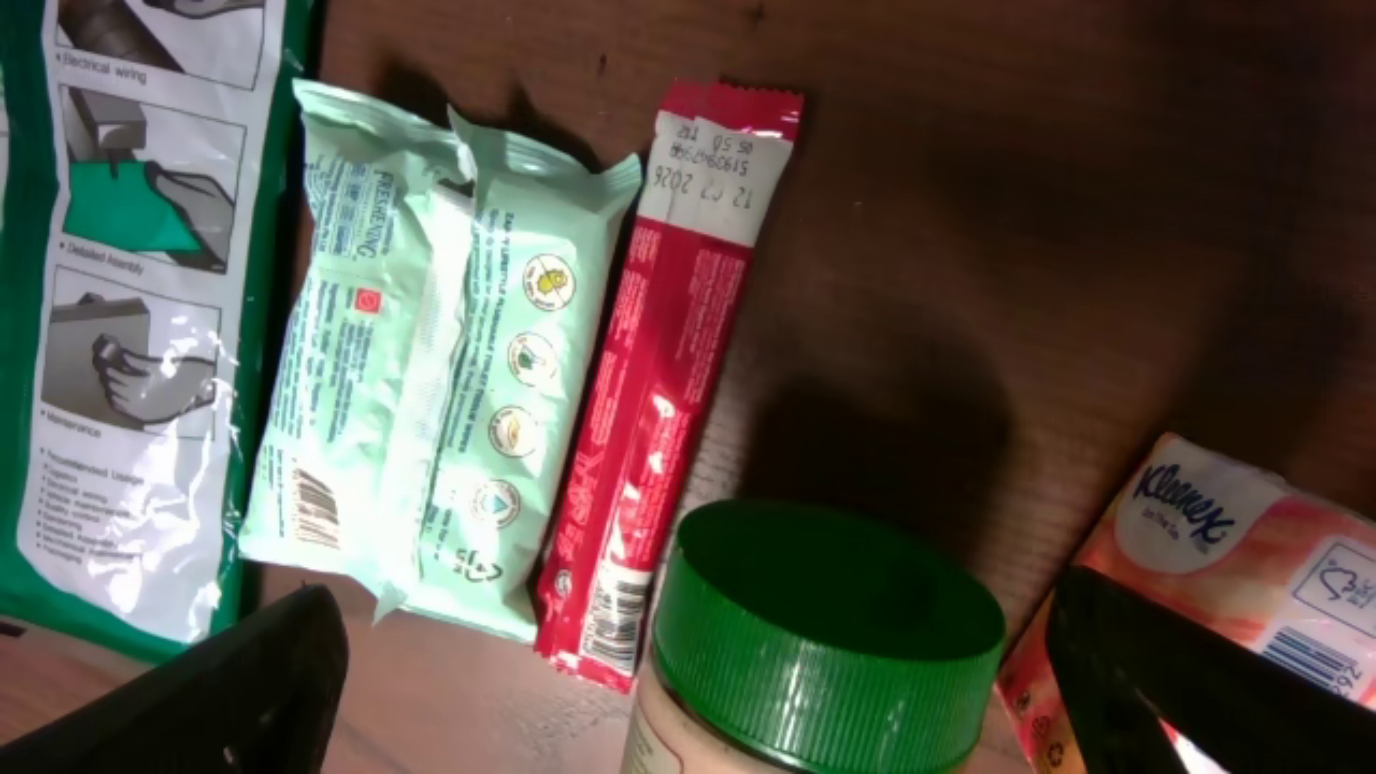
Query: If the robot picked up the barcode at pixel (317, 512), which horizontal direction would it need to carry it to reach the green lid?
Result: right
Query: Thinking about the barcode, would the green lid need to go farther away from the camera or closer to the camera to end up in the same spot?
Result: farther
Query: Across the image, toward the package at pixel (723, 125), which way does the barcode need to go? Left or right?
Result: right
